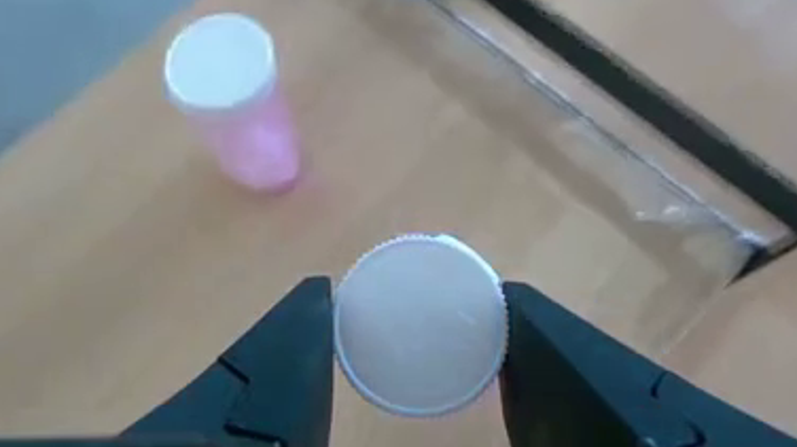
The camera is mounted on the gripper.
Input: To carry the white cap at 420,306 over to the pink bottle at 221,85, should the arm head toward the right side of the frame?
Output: No
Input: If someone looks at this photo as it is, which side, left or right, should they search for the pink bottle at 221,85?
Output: Left
